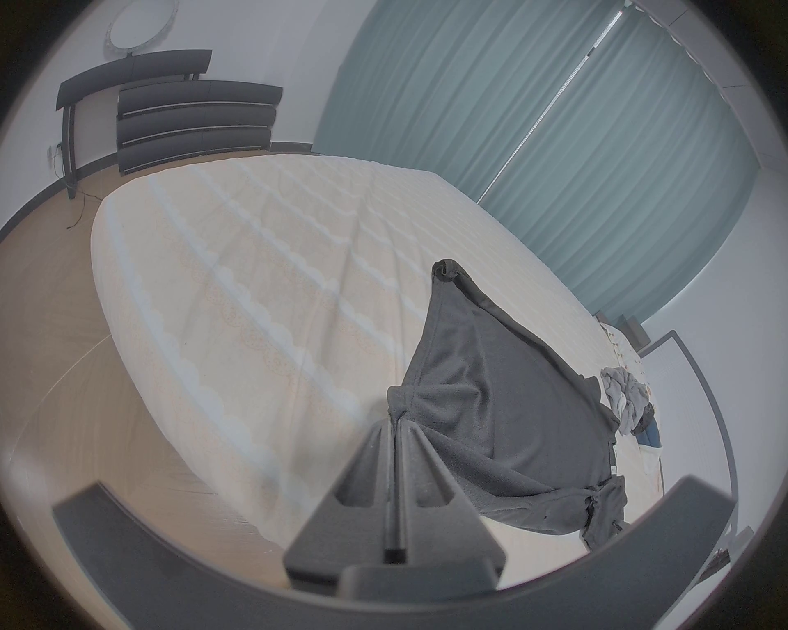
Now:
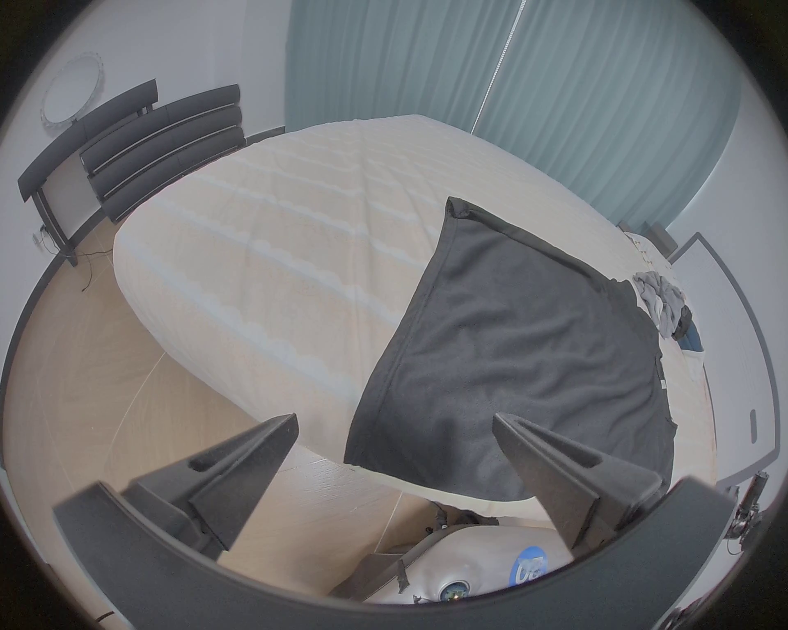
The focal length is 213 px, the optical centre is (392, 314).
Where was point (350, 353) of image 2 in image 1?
[279, 426]
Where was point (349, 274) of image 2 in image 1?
[304, 335]
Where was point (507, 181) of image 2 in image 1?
[498, 259]
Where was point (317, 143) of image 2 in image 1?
[326, 176]
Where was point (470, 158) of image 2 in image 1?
[469, 228]
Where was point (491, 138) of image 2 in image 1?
[494, 212]
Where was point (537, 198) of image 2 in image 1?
[522, 281]
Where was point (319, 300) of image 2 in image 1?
[263, 357]
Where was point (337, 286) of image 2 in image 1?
[286, 346]
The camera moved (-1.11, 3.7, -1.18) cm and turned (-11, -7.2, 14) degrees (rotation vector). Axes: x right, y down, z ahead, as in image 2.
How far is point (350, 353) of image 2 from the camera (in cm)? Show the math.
Same point in image 1: (279, 426)
Lens distortion: too large to triangulate
Depth ≈ 16.1 cm
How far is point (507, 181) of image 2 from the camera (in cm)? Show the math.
Same point in image 1: (498, 259)
Lens distortion: too large to triangulate
Depth ≈ 50.7 cm
